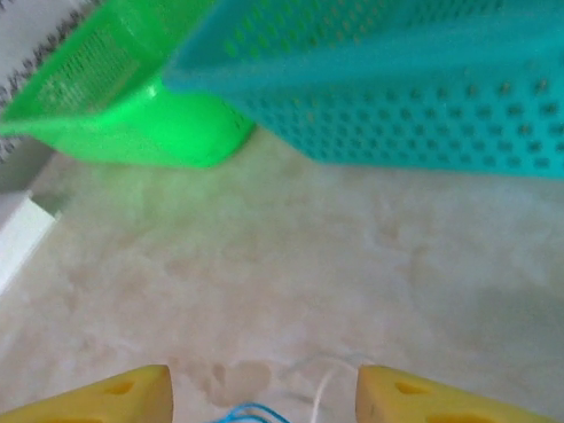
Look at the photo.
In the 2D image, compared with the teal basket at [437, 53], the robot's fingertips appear lower.
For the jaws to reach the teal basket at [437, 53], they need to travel 0.050 metres right, 0.059 metres up and 0.067 metres forward.
